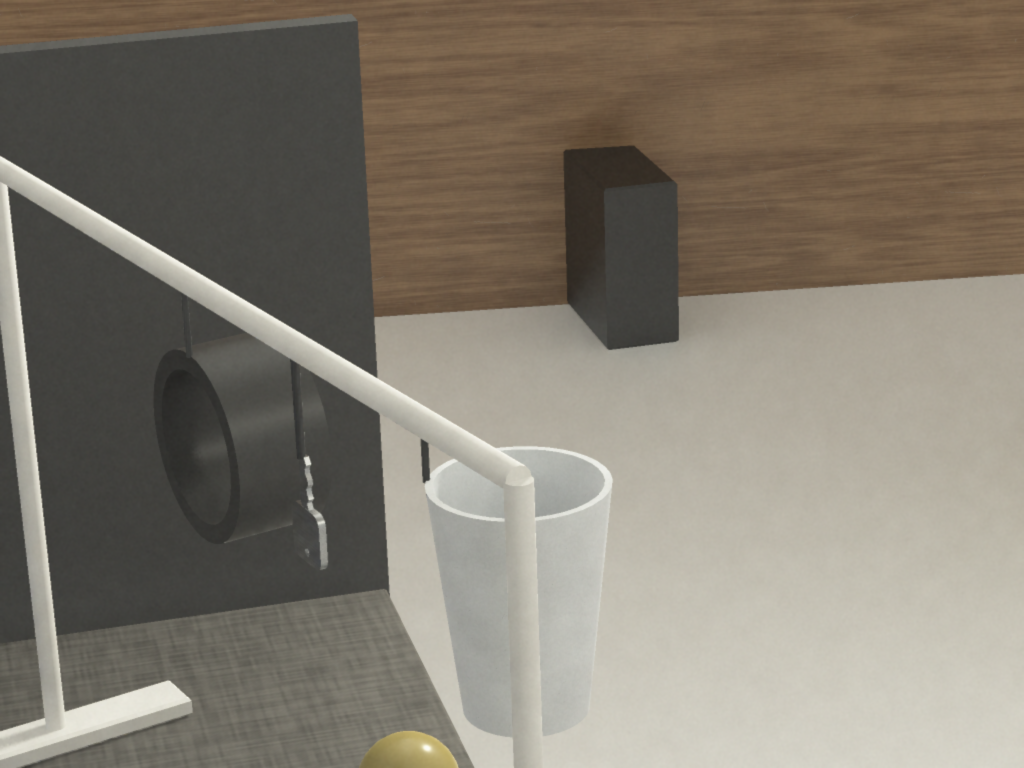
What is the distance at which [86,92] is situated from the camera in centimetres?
156.6

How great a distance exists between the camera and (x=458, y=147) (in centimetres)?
407.5

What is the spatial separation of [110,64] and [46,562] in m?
0.314

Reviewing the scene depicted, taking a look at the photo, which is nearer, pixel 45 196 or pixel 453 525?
pixel 453 525

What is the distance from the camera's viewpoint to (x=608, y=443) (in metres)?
3.639

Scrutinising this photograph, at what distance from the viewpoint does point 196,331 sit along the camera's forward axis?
5.371ft

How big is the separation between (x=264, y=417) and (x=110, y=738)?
0.388 meters

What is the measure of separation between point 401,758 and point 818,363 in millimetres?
2598

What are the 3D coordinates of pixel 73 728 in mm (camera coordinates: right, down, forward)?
(-255, 200, 1496)

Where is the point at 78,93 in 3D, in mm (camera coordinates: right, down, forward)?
(-264, -177, 1565)

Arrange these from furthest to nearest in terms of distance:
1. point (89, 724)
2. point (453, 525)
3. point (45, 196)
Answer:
point (89, 724) > point (45, 196) > point (453, 525)

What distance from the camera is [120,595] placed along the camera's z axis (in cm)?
168.7

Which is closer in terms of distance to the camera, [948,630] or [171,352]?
[171,352]

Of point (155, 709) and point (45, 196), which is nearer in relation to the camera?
point (45, 196)

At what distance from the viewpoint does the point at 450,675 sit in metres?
3.003

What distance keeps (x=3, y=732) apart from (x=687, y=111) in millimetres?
2737

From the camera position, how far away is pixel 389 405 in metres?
1.026

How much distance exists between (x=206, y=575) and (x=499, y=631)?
71.8cm

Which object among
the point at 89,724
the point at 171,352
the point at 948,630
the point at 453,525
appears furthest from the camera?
the point at 948,630

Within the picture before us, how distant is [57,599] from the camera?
167.7cm

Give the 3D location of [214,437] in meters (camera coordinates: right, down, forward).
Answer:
(-0.147, 0.026, 1.268)

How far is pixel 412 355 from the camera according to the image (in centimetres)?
399.4

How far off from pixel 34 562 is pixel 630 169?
260.2 centimetres
